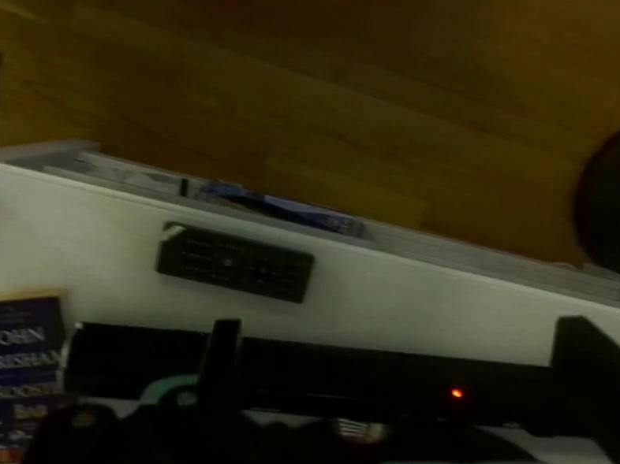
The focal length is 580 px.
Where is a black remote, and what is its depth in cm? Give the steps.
Location: (234, 262)
Edges: (159, 246), (310, 279)
Size in pixels = √((310 − 159)² + (279 − 246)²) = 155 px
Actual size ≈ 16.1 cm
Depth = focal length × actual size ÷ size in pixels = 580 × 16.1 ÷ 155 = 60.2 cm
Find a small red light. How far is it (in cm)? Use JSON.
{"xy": [457, 392], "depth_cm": 59.0}
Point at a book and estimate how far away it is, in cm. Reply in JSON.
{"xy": [16, 367], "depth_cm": 62.2}
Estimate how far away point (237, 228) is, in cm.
60.8
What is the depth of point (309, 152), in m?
1.236
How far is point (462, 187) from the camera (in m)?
1.272
